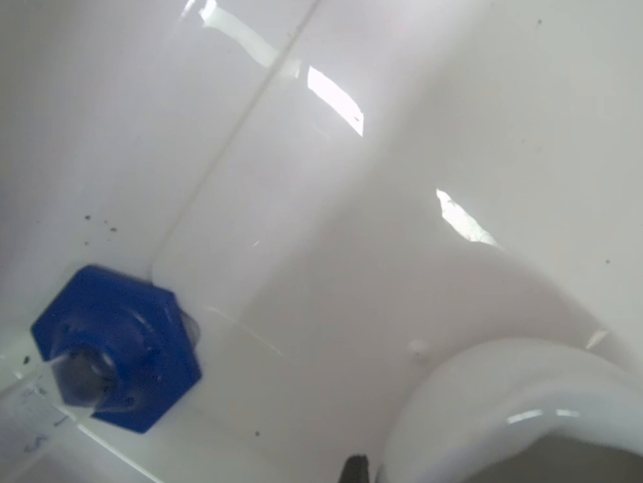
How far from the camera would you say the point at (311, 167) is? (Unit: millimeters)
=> 106 millimeters
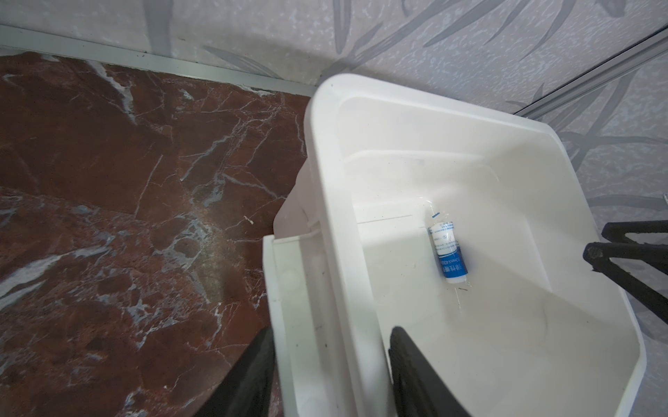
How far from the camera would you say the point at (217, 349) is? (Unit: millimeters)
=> 206 millimeters
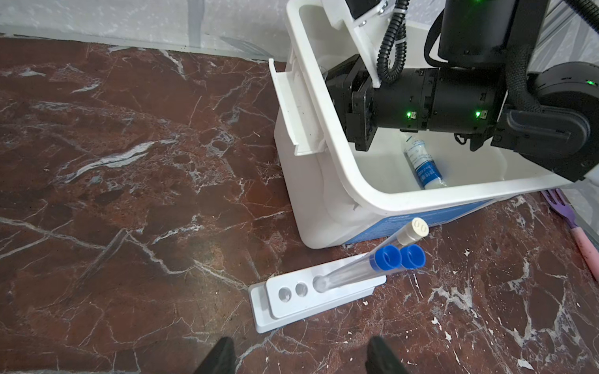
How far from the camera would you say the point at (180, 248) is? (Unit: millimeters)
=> 295 millimeters
